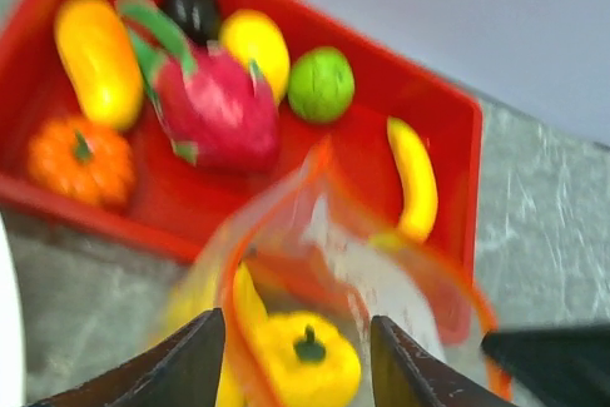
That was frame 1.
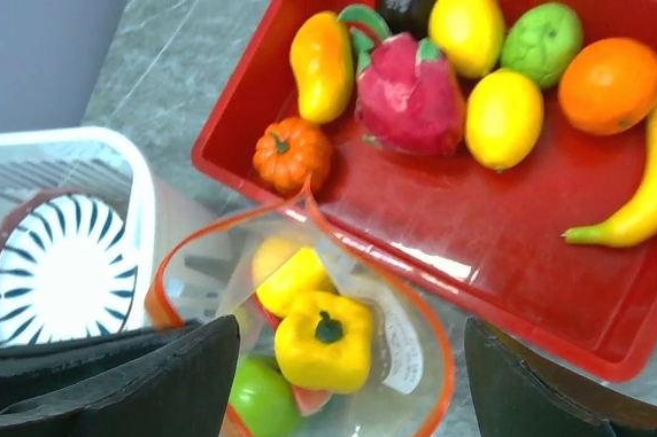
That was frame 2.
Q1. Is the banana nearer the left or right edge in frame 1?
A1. right

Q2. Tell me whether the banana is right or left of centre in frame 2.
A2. right

